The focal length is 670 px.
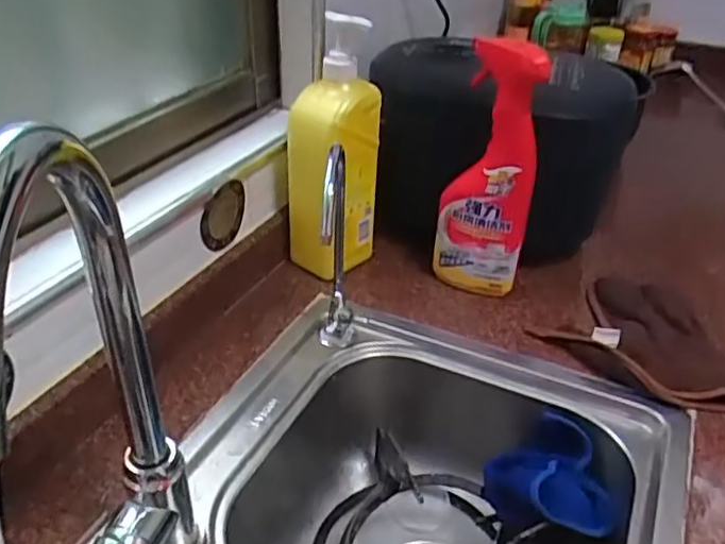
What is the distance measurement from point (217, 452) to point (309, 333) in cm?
18.6

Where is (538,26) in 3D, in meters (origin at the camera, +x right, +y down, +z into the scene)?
(0.319, -0.446, 1.234)

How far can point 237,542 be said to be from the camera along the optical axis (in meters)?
0.640

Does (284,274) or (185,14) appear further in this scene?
(284,274)

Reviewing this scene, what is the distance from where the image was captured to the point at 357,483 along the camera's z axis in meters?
0.734

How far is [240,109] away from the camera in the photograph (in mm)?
770

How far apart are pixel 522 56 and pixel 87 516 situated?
0.541 m

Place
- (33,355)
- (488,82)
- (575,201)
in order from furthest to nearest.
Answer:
(575,201), (488,82), (33,355)

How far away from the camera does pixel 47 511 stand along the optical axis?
1.646 feet

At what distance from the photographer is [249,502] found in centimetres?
66.2

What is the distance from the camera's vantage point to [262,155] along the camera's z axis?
2.512 feet

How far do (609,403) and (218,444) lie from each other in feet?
1.206

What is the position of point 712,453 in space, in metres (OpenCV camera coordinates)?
(0.308, 0.160, 0.591)

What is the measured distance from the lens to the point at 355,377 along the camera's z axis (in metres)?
0.730

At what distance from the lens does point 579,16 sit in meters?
1.305

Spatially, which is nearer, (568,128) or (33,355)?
(33,355)

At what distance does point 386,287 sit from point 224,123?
10.50 inches

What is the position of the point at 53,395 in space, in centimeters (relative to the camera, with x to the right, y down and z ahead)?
(-24.9, 10.0, 53.1)

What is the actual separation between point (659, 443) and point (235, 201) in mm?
473

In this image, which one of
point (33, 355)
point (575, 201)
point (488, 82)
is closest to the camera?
point (33, 355)

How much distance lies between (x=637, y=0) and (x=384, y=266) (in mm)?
897

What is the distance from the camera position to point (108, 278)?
13.87 inches
